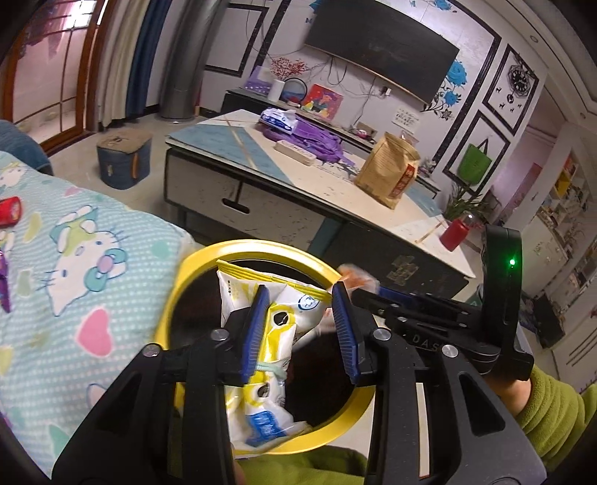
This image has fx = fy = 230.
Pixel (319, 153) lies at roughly 90.8 cm from the camera.
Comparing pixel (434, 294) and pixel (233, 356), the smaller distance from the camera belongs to pixel (233, 356).
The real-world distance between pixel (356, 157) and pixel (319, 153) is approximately 36.6 cm.
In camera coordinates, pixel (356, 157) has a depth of 117.8 cm.
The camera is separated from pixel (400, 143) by 71.1 cm.
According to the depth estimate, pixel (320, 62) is 158.3 cm from the camera.
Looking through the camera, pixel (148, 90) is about 147.4 cm away.
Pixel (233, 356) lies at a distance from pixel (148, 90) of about 242.7 cm.
